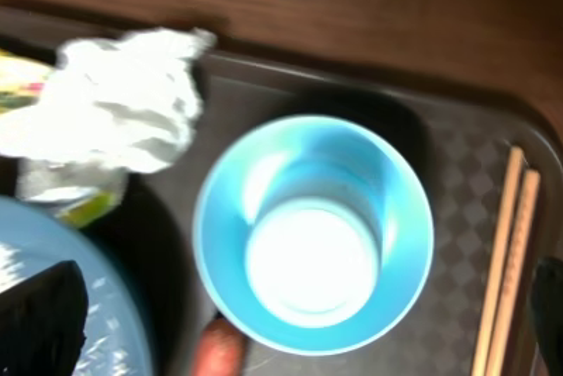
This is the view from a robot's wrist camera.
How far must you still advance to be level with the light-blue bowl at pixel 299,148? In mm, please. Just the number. 149
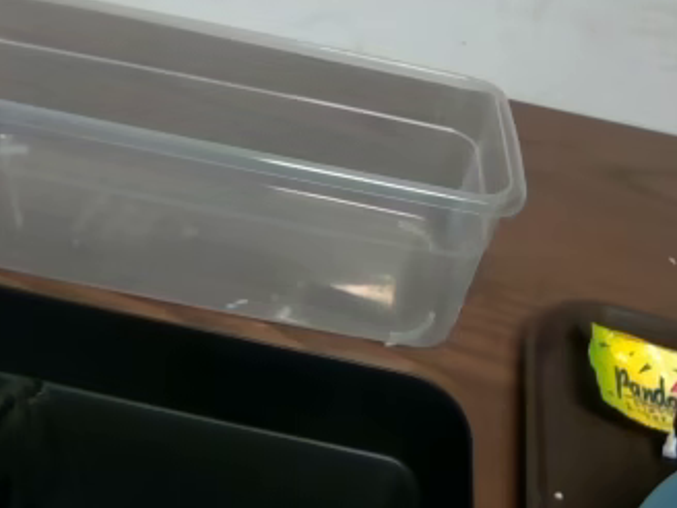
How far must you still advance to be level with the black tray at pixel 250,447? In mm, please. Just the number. 123
